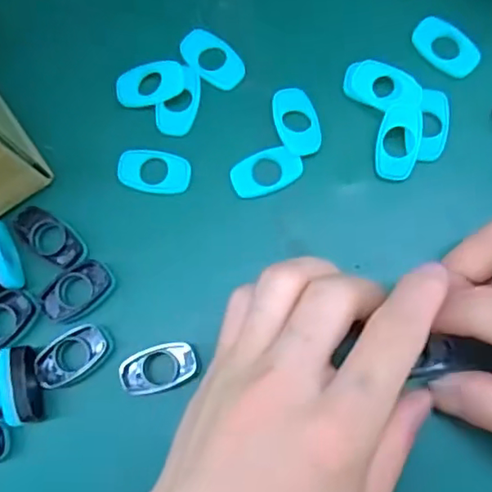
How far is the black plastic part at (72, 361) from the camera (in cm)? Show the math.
Edges: (36, 378), (108, 335)
Real size ≈ 3.6 cm
Size in pixels = √((108 - 36)² + (378 - 335)²) = 84 px
Focal length ≈ 580 px
Distance from the camera = focal length × real size / size in pixels = 580 × 3.6 / 84 = 24.9 cm
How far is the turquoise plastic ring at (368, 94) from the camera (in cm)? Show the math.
Edges: (345, 72), (421, 103)
Real size ≈ 3.7 cm
Size in pixels = √((421 - 345)² + (103 - 72)²) = 82 px
Distance from the camera = focal length × real size / size in pixels = 580 × 3.7 / 82 = 26.2 cm
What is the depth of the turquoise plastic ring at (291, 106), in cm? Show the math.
Edges: (285, 88), (308, 156)
Real size ≈ 3.2 cm
Size in pixels = √((308 - 285)² + (156 - 88)²) = 72 px
Distance from the camera = focal length × real size / size in pixels = 580 × 3.2 / 72 = 25.8 cm
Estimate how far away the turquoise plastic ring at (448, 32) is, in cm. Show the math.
Edges: (417, 25), (474, 69)
Real size ≈ 3.4 cm
Size in pixels = √((474 - 417)² + (69 - 25)²) = 72 px
Distance from the camera = focal length × real size / size in pixels = 580 × 3.4 / 72 = 27.4 cm
